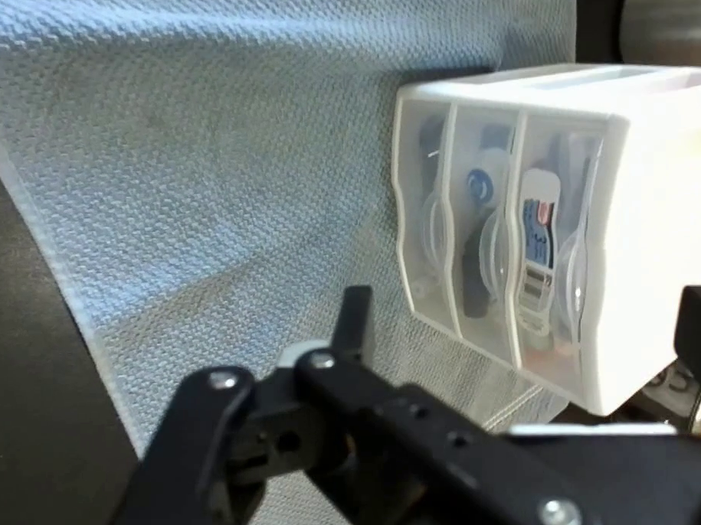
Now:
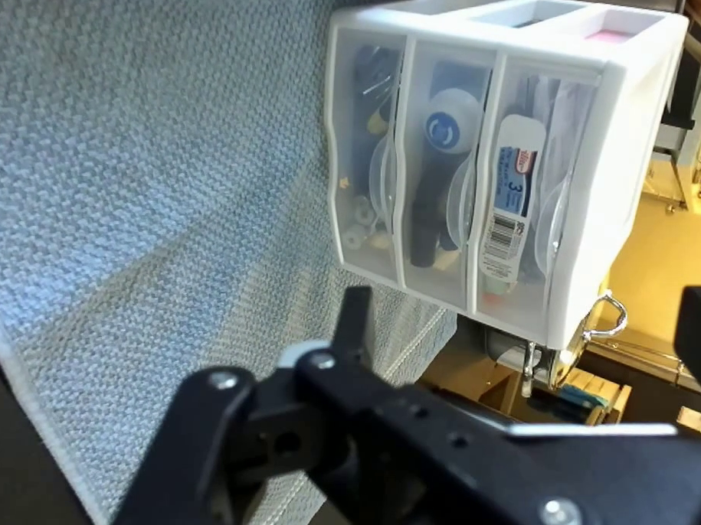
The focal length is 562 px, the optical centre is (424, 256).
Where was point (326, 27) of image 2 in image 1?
[393, 99]
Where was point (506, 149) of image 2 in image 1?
[529, 201]
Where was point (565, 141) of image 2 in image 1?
[583, 193]
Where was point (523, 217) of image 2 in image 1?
[550, 269]
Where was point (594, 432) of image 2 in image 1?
on the gripper
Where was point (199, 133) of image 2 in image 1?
[265, 183]
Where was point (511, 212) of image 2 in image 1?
[539, 264]
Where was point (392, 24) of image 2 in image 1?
[439, 93]
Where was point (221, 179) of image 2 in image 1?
[284, 222]
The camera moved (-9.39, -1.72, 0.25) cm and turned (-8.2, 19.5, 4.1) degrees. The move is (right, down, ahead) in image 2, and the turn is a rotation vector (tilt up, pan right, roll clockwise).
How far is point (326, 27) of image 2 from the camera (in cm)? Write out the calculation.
Same point in image 1: (393, 99)
Lens distortion: small
Without the rotation = (393, 99) rotated by (8.2, -19.5, -4.1) degrees = (165, -1)
Disparity in x = 165 - 326 = -161 px
Pixels from centre = 165 - 424 = -259 px
Depth = (focal length * move right - pixels from centre * move ahead) / disparity = (562 * (-9.39) - (-259) * 0.25) / (-161) = (-5277.18 - (-64.75)) / (-161) = -5212.43 / (-161) = 32.4 cm
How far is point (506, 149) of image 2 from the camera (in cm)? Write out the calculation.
Same point in image 1: (529, 201)
Lens distortion: small
Without the rotation = (529, 201) rotated by (8.2, -19.5, -4.1) degrees = (329, 117)
Disparity in x = 329 - 506 = -177 px
Pixels from centre = 329 - 424 = -95 px
Depth = (focal length * move right - pixels from centre * move ahead) / disparity = (562 * (-9.39) - (-95) * 0.25) / (-177) = (-5277.18 - (-23.75)) / (-177) = -5253.43 / (-177) = 29.7 cm
